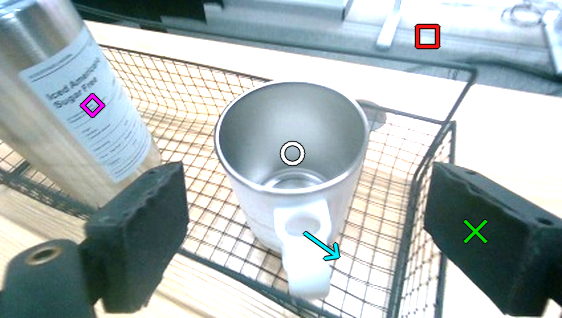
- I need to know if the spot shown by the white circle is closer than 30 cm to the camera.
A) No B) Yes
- B) Yes
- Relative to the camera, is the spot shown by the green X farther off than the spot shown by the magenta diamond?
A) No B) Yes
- A) No
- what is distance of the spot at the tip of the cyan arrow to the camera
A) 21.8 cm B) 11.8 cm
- A) 21.8 cm
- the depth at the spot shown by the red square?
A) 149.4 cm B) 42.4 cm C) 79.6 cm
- A) 149.4 cm
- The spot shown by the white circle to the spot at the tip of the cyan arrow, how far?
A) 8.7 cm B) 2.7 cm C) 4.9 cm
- A) 8.7 cm
